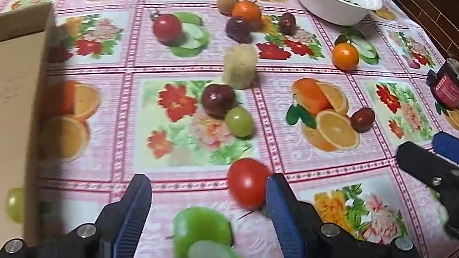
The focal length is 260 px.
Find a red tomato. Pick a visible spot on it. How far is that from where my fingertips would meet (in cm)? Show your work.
Where the fingertips would meet: at (207, 180), depth ≈ 13.1 cm
Red tomato: at (248, 175), depth ≈ 16.3 cm
Forward = object depth - fingertip depth = 16.3 - 13.1 = 3.2 cm
Right of the fingertips ≈ 2.6 cm
Down from the fingertips ≈ 0.6 cm
Distance = sqrt(forward^2 + right^2 + down^2) = sqrt(3.2^2 + 2.6^2 + 0.6^2) = 4.2 cm
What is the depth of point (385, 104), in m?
0.254
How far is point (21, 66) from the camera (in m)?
0.234
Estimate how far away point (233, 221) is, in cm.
16.8
